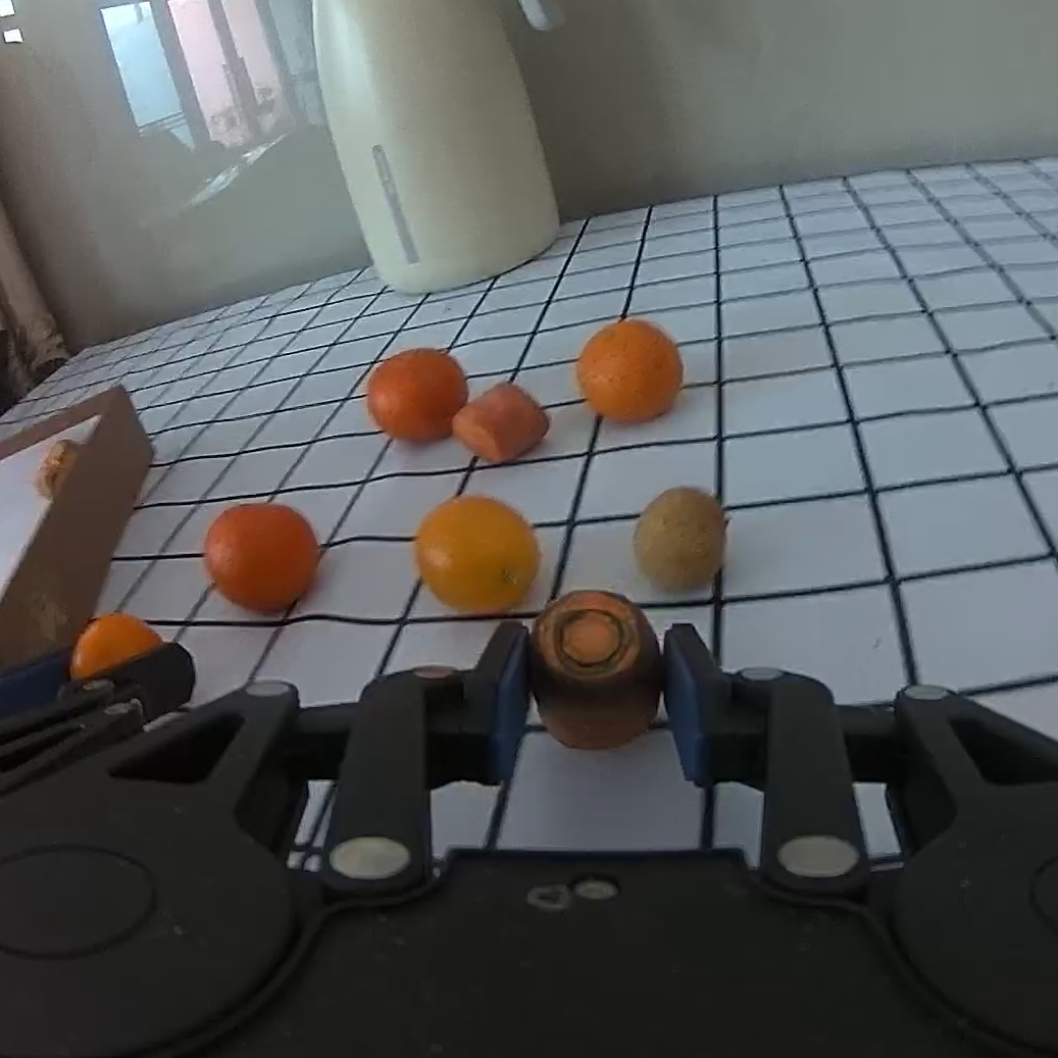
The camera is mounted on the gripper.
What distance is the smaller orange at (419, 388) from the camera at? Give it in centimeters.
Roughly 29.4 cm.
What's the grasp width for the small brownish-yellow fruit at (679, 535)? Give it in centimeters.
Best guess: 2.4 cm.
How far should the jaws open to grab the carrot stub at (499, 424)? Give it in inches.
That'd be about 1.1 in.
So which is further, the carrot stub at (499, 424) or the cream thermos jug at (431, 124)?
the cream thermos jug
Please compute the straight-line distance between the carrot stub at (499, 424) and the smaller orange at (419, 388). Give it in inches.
I get 1.8 in.
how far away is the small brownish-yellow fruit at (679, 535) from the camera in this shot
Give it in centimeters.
Depth: 19.2 cm.
